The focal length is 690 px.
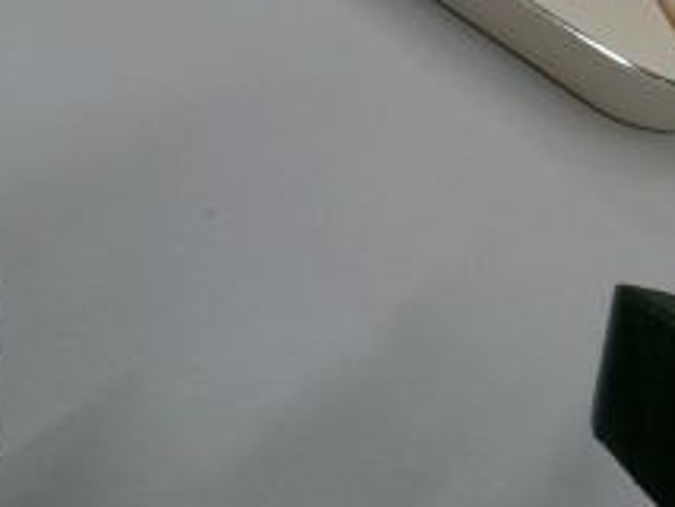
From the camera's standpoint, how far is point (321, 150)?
0.533 ft

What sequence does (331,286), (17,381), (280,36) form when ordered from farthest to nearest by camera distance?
(280,36) → (331,286) → (17,381)

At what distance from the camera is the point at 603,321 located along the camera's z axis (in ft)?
0.490

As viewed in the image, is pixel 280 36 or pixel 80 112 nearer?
pixel 80 112

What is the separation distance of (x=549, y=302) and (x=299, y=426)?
0.197 ft

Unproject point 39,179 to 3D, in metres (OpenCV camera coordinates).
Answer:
(-0.065, -0.017, 0.143)

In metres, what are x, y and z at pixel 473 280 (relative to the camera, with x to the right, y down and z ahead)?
(0.027, 0.006, 0.149)

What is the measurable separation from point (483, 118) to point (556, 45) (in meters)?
0.024

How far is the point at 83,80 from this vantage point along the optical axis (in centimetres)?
16.2

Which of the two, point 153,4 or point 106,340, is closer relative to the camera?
point 106,340

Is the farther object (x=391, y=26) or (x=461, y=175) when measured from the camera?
(x=391, y=26)

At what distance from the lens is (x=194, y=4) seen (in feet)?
0.606

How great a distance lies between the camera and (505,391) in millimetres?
136

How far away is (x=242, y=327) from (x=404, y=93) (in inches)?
3.11

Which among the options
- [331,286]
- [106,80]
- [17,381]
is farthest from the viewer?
[106,80]

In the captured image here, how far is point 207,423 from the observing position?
0.394 feet

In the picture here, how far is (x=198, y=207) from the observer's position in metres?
0.147

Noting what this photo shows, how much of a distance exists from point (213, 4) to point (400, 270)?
0.093 metres

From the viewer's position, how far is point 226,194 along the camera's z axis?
0.150m

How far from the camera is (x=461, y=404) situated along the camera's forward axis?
0.133m

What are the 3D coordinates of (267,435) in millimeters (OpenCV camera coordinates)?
(-13, 32, 121)

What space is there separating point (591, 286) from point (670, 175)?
0.043 meters
